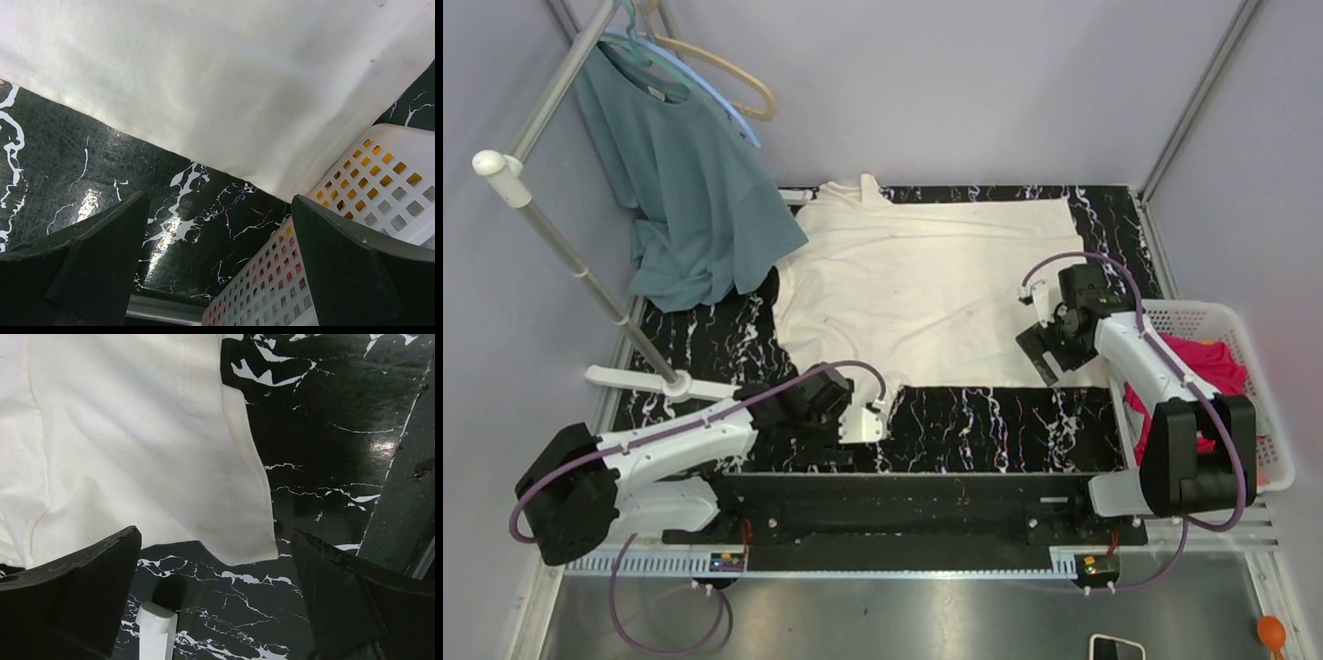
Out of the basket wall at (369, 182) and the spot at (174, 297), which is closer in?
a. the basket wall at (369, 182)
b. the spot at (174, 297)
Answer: a.
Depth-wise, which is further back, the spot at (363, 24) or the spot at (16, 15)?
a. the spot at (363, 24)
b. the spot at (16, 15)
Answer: a.
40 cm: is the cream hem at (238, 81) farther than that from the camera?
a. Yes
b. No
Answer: b.
